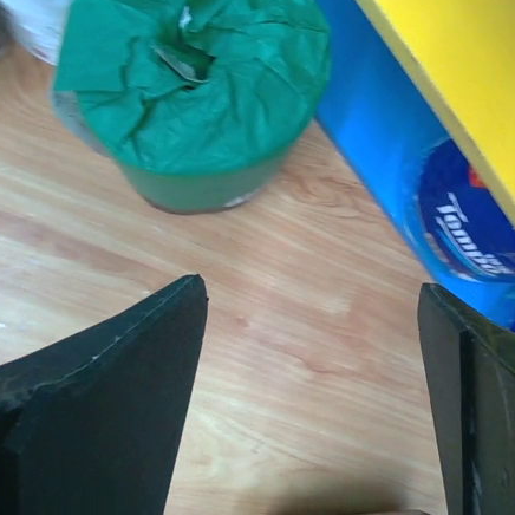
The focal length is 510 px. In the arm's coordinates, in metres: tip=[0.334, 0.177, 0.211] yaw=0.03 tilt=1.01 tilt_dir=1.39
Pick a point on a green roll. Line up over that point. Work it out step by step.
Green roll: at (190, 78)
Spot straight below the gripper: (233, 285)
Gap right in the picture ~ -0.033 m
Gap up in the picture ~ 0.089 m
Picture right, in the arm's axes = (cos(yaw), sin(yaw)) = (cos(0.03), sin(0.03)) = (1.000, 0.030)
Picture up, in the arm's axes = (-sin(yaw), cos(yaw)) = (-0.030, 1.000)
Move = gap right * picture right + gap up * picture up = -0.033 * (1.000, 0.030) + 0.089 * (-0.030, 1.000) = (-0.036, 0.088) m
Target = tip + move = (0.334, 0.177) + (-0.036, 0.088) = (0.298, 0.265) m
Distance to move = sqrt((-0.036)**2 + 0.088**2) = 0.095 m
Lined up before moving (within 0.02 m)? 0.095 >= 0.02, so no
